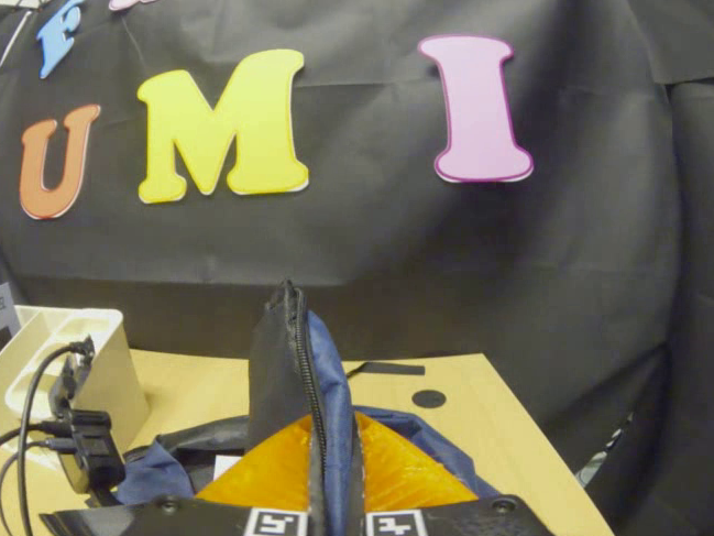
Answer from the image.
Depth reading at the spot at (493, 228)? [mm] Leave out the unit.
568

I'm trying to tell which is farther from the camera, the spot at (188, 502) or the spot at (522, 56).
spot at (522, 56)

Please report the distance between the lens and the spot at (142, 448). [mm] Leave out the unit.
370

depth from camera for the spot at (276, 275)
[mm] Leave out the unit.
615

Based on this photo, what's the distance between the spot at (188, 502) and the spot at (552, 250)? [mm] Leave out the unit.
644

